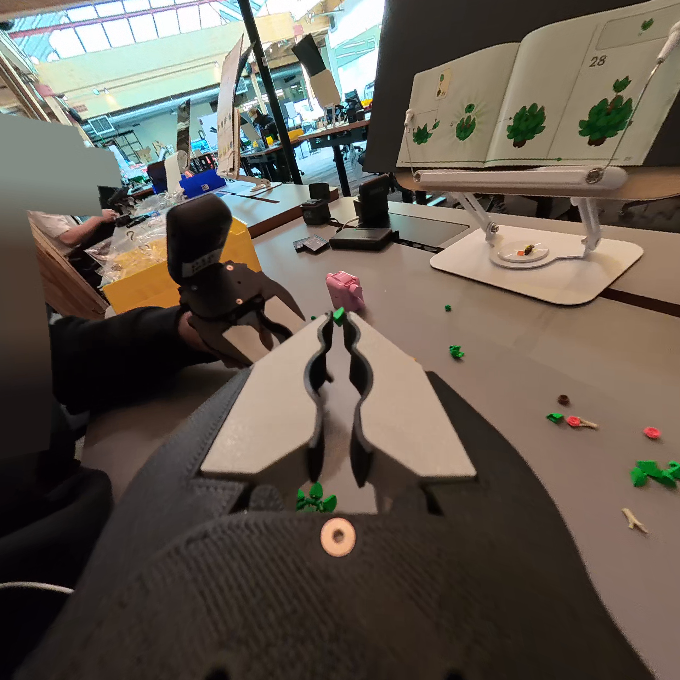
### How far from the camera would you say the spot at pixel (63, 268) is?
About 5.0ft

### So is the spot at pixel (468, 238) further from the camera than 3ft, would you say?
No

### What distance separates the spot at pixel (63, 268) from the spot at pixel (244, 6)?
About 5.0ft

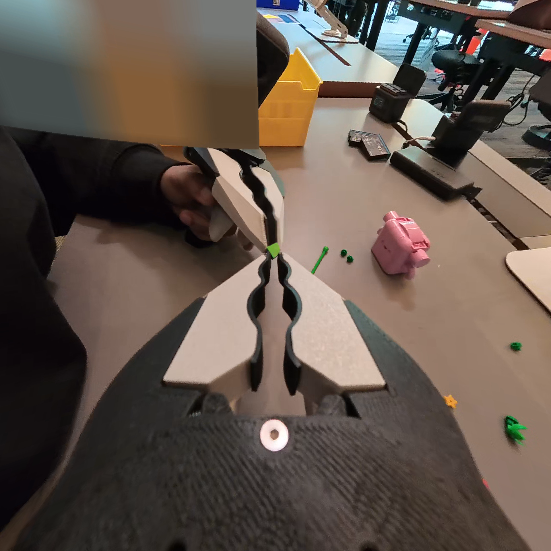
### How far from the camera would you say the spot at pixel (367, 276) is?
About 0.9ft

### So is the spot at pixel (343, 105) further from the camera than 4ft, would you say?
No

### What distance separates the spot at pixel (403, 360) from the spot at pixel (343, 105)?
About 2.3ft

